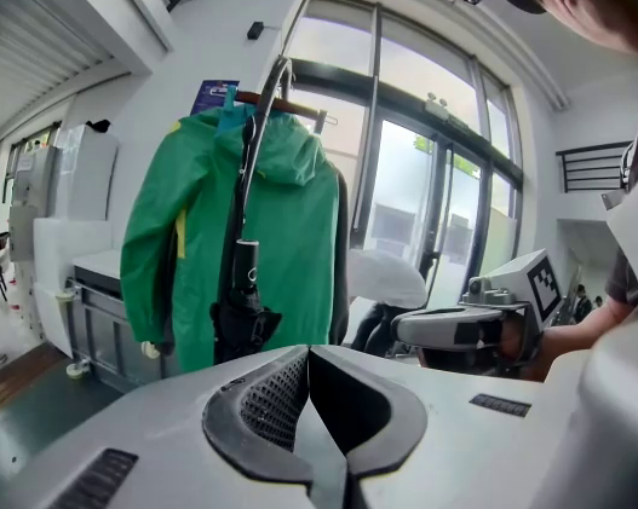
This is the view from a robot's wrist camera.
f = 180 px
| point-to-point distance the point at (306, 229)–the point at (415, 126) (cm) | 197.6 |
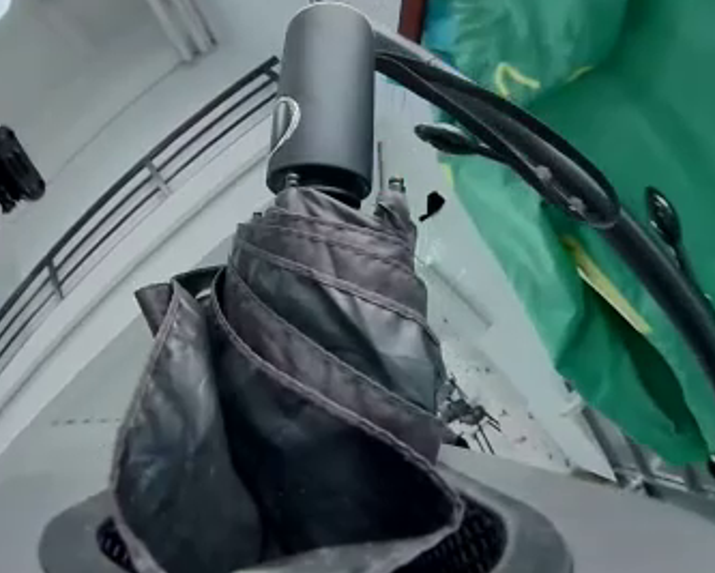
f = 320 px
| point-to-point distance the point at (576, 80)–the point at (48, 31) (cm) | 428.7 |
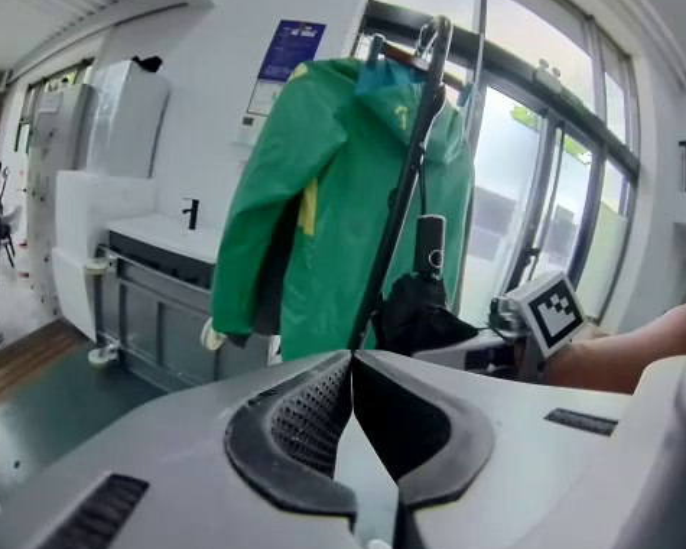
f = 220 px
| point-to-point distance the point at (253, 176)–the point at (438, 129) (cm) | 34.6 |
